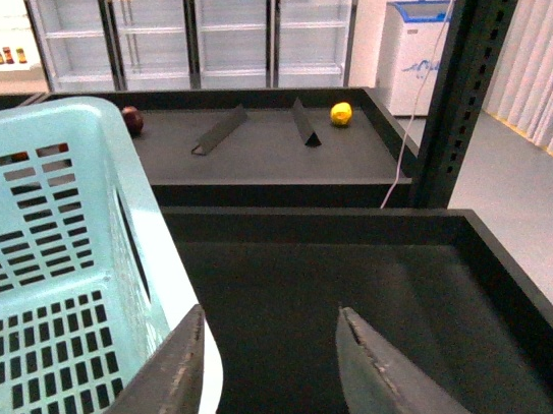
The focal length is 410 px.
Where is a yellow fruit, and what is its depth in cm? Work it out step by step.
Location: (341, 113)
Edge pixels: (341, 102), (341, 127)
Size in pixels = 127 - 102 = 25 px
Physical size ~ 8.0 cm
Distance = focal length * physical size / size in pixels = 410 * 8.0 / 25 = 131.2 cm
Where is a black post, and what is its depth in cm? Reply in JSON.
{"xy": [466, 95], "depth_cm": 66.2}
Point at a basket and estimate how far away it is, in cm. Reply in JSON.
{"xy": [14, 237], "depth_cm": 36.3}
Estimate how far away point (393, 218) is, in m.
0.771
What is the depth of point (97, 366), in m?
0.360
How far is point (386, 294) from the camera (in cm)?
68.6
